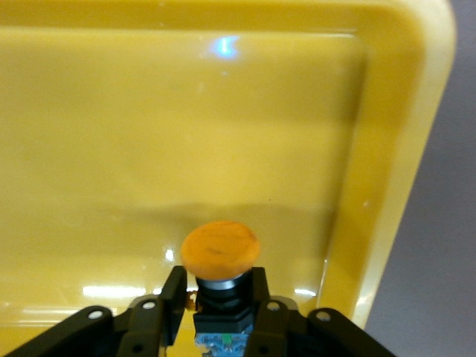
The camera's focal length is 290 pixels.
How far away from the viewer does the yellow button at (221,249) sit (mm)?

143 millimeters

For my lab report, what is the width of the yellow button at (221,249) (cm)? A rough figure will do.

4 centimeters

